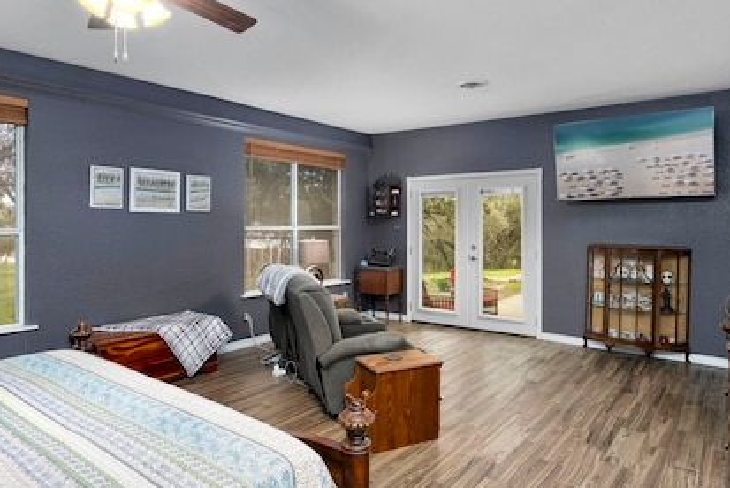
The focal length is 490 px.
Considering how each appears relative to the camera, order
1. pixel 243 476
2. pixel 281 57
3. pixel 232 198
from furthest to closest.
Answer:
pixel 232 198 > pixel 281 57 > pixel 243 476

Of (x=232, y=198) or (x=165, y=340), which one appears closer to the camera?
(x=165, y=340)

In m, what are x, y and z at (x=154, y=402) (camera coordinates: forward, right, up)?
(1.79, -0.76, -0.57)

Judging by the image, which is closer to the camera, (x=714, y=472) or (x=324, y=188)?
(x=714, y=472)

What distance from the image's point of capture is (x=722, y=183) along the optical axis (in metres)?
4.45

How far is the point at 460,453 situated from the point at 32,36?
3.77 m

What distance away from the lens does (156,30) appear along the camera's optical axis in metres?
3.04

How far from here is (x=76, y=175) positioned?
3.86 metres

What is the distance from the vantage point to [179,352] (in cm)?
403

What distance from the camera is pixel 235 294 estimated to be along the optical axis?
5.13 metres

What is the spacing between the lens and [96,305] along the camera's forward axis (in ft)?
13.2

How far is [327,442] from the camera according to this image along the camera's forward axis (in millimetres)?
1658

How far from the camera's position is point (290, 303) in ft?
11.8

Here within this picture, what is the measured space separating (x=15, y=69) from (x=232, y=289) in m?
2.64

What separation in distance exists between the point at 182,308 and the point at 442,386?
8.18ft

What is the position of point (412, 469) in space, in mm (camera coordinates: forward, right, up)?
(2779, 263, -1240)

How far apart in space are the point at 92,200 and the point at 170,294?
1.10 m

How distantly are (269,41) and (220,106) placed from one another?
1.82m

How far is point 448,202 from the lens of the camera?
20.5 feet

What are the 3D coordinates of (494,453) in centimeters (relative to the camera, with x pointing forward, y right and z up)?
(295, 76, -122)

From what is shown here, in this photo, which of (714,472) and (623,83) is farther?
(623,83)

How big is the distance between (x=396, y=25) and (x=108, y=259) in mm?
2987

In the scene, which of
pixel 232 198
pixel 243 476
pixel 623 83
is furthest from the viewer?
pixel 232 198
